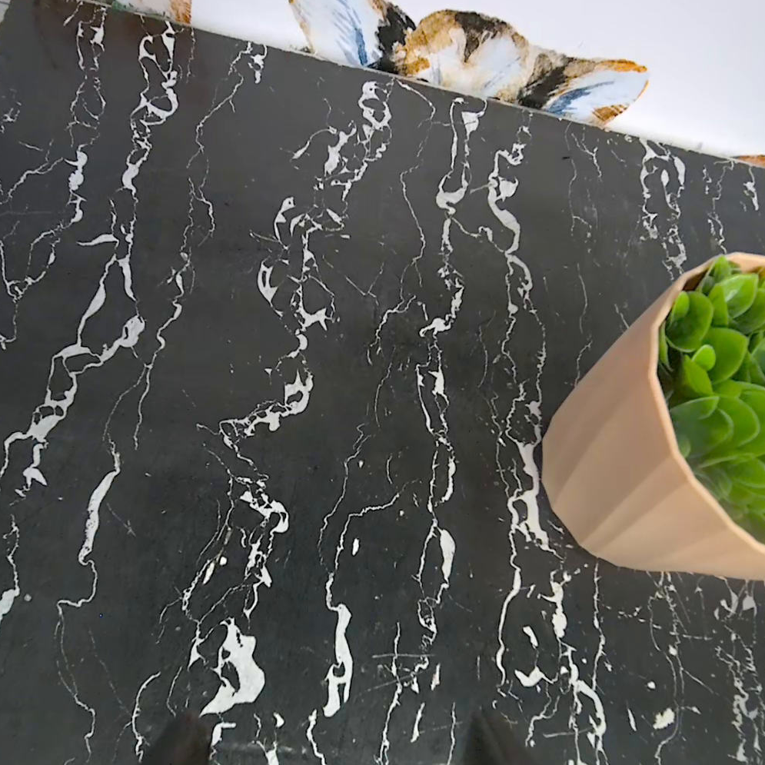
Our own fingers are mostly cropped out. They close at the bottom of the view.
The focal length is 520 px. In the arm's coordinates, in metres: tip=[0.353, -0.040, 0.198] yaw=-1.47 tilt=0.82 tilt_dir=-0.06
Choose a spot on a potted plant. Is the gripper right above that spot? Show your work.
Potted plant: pixel (658, 510)
Spot straight below the gripper: (285, 676)
Error right in the picture ≈ 0.148 m
Error up in the picture ≈ 0.062 m
Picture right, in the arm's axes = (cos(yaw), sin(yaw)) = (cos(-1.47), sin(-1.47)) = (0.101, -0.995)
Picture up, in the arm's axes = (-sin(yaw), cos(yaw)) = (0.995, 0.101)
Move = error right × picture right + error up × picture up = 0.148 × (0.101, -0.995) + 0.062 × (0.995, 0.101) = (0.077, -0.141) m
Goal = tip + move = (0.353, -0.040) + (0.077, -0.141) = (0.430, -0.181) m
Length of the move = √(0.077² + (-0.141)²) = 0.161 m
Lined up (within 0.02 m)? 0.161 ≥ 0.02, so no
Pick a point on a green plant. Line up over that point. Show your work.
Green plant: pixel (745, 376)
Spot straight below the gripper: (285, 676)
Error right in the picture ≈ 0.172 m
Error up in the picture ≈ 0.107 m
Picture right, in the arm's axes = (cos(yaw), sin(yaw)) = (cos(-1.47), sin(-1.47)) = (0.101, -0.995)
Picture up, in the arm's axes = (-sin(yaw), cos(yaw)) = (0.995, 0.101)
Move = error right × picture right + error up × picture up = 0.172 × (0.101, -0.995) + 0.107 × (0.995, 0.101) = (0.124, -0.160) m
Goal = tip + move = (0.353, -0.040) + (0.124, -0.160) = (0.477, -0.200) m
Length of the move = √(0.124² + (-0.160)²) = 0.202 m
Lined up before the move (within 0.02 m)? 0.202 ≥ 0.02, so no
